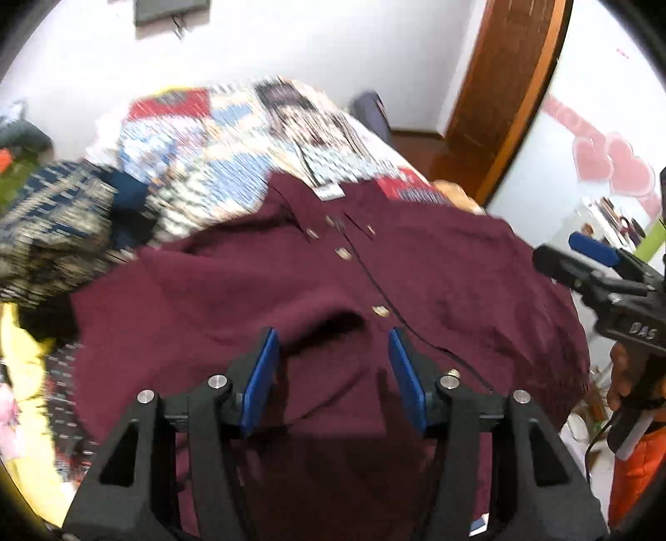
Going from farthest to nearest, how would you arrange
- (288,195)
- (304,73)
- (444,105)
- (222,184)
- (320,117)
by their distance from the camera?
(444,105) > (304,73) > (320,117) > (222,184) > (288,195)

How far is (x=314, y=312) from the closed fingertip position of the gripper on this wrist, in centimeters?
1.9

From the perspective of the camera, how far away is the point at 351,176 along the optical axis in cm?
45.3

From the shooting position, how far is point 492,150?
150.4cm

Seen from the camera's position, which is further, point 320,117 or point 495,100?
point 495,100

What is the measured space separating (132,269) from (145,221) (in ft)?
0.328

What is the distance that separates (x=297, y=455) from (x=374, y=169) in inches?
19.17

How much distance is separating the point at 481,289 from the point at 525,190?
3.397 feet

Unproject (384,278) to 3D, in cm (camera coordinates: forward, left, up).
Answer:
(27.5, -5.5, -1.1)

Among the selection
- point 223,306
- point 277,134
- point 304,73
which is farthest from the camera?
point 304,73

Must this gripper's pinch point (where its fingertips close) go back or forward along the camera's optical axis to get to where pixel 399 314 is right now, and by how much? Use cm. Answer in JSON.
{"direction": "forward", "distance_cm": 10.0}

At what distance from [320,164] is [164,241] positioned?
0.986 ft

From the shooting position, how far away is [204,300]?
18.6 cm

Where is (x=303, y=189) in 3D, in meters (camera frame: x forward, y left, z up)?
(0.308, 0.039, 0.099)

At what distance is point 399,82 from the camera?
143.7 cm

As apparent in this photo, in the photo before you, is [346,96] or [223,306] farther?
[346,96]

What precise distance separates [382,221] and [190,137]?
488 millimetres

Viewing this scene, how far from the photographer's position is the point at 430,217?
0.387m

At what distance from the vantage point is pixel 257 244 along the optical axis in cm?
27.7

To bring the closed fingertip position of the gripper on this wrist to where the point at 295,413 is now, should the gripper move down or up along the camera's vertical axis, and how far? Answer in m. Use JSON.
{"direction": "down", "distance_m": 0.053}

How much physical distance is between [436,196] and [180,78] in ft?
4.576

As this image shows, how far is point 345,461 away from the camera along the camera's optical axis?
119 mm

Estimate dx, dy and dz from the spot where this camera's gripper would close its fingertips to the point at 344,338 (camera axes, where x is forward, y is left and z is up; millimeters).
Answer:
(28, -7, -10)

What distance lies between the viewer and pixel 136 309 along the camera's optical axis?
7.07 inches

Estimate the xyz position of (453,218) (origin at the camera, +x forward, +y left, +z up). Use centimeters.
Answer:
(38.9, -19.9, 8.3)

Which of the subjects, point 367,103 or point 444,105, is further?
point 444,105

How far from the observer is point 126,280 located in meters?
0.190
